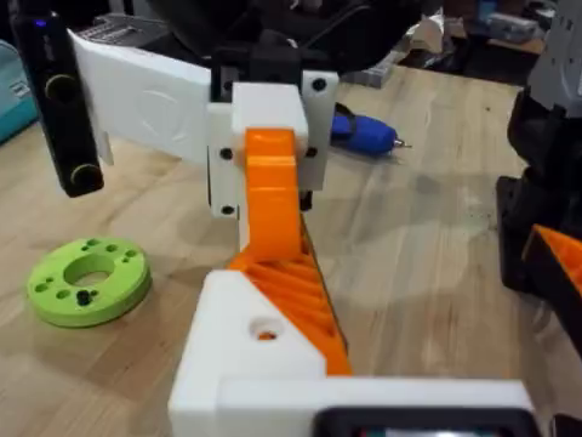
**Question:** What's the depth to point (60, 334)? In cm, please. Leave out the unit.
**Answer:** 34.3

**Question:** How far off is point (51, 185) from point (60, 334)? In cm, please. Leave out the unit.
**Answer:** 21.7

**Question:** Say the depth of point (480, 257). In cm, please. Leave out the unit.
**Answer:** 43.1

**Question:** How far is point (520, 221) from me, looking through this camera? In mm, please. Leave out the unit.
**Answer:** 427

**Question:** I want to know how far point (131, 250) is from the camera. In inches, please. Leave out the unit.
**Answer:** 15.3

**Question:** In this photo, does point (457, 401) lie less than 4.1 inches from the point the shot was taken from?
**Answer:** Yes.

